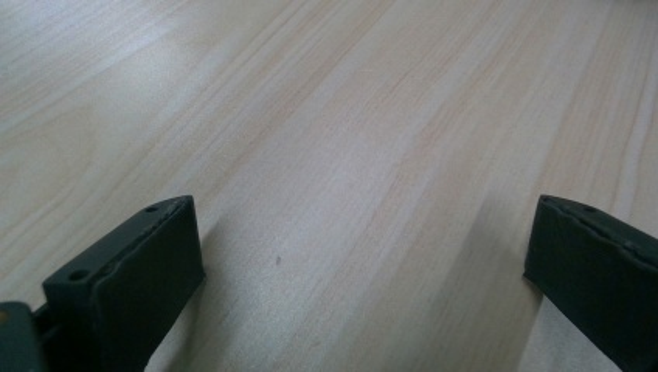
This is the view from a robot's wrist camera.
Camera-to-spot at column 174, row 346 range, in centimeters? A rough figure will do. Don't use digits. nine centimetres
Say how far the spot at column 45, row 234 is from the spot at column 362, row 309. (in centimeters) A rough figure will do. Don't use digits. ten centimetres
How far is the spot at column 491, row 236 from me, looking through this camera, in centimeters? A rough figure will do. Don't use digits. ten centimetres
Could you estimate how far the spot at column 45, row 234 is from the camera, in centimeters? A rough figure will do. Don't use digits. ten centimetres
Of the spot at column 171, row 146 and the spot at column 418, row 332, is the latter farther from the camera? no
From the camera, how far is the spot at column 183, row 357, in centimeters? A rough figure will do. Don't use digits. nine centimetres
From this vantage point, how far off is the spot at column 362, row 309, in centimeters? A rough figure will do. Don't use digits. nine centimetres
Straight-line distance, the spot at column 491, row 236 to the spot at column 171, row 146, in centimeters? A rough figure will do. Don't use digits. eleven centimetres
